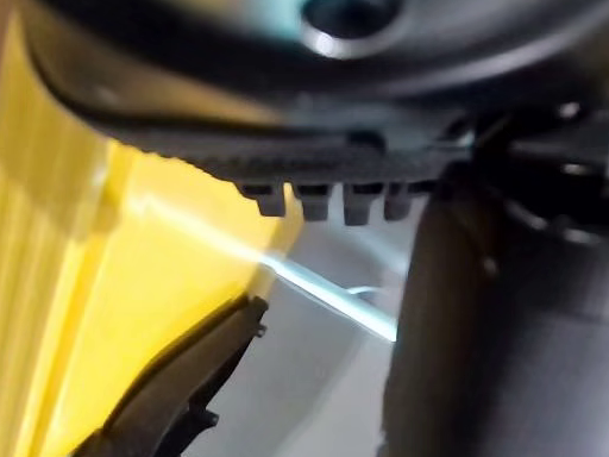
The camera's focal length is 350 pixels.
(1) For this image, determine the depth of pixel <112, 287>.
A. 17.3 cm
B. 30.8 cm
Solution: A.
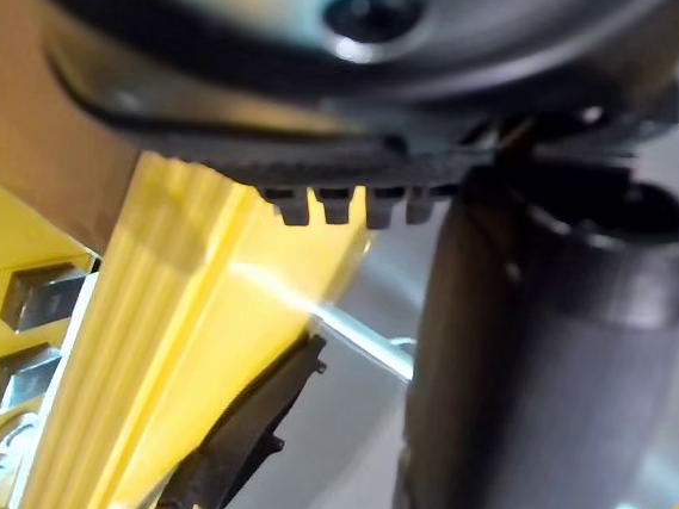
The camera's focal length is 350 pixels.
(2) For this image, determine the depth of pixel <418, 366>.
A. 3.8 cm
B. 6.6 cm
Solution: B.
